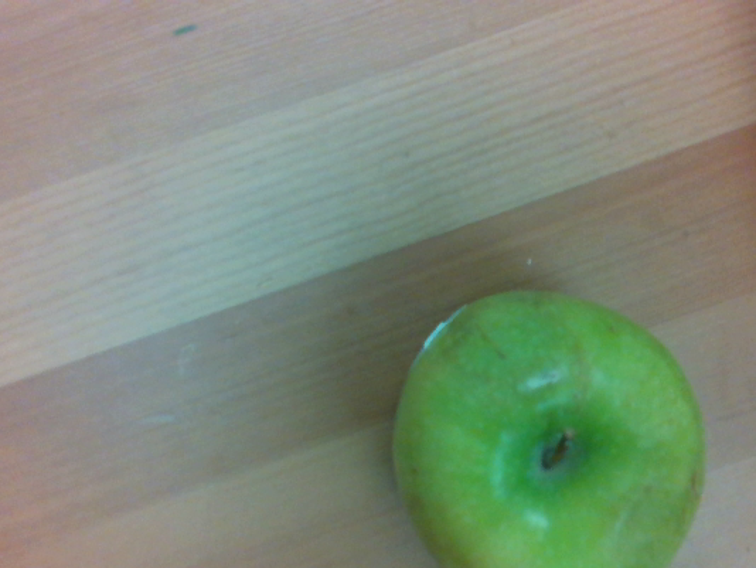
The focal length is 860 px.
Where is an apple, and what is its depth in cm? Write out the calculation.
Pixel: (548, 432)
Edge pixels: (396, 411), (699, 497)
Apparent size = sqrt((699 - 396)^2 + (497 - 411)^2) = 315 px
Actual size ≈ 6.2 cm
Distance = focal length * actual size / apparent size = 860 * 6.2 / 315 = 16.9 cm
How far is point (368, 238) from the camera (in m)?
0.20
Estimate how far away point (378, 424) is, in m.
0.21
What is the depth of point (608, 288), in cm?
20.9
